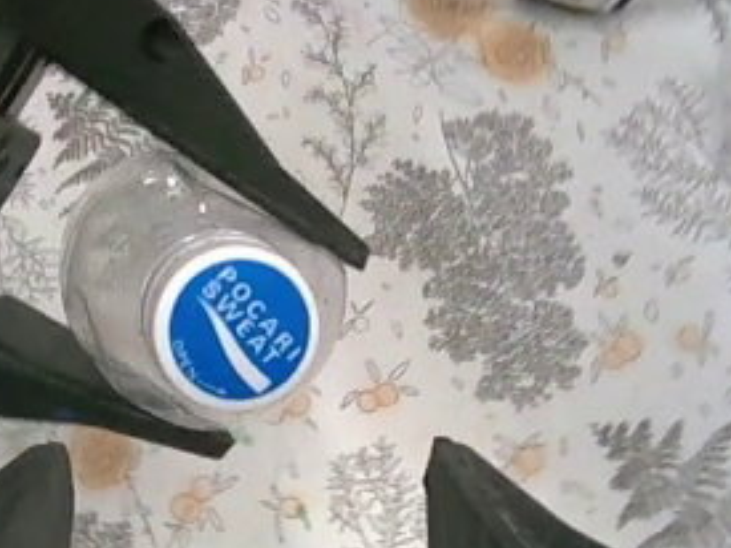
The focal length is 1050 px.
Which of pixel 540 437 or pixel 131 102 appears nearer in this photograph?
pixel 131 102

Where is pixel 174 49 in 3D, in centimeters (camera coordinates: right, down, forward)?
(-3.5, -4.1, 19.1)

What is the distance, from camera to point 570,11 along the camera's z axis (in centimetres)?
48.1

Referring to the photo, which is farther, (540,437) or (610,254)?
(610,254)

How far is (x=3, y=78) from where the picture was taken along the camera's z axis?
0.212 m

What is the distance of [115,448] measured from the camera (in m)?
0.418

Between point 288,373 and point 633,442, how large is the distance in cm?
25.8

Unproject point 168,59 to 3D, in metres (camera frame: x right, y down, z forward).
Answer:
(-0.036, -0.039, 0.191)

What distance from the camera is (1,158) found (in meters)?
0.228

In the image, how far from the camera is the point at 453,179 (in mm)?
453

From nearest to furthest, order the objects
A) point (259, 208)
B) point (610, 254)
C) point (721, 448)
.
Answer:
point (259, 208), point (721, 448), point (610, 254)

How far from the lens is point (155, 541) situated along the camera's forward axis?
40.2cm

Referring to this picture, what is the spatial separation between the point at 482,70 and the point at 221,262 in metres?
0.318

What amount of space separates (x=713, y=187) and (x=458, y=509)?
0.348 meters

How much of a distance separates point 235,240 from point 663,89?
32.7 centimetres

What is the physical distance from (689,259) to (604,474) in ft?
0.313

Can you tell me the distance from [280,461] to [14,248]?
6.13 inches

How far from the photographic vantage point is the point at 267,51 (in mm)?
485

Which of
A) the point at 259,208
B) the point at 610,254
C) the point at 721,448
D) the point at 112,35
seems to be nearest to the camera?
the point at 112,35

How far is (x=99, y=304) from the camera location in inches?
7.93

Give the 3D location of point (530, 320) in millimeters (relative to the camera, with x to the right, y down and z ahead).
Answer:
(65, 19, 427)

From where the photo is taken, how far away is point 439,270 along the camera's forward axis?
43.8cm
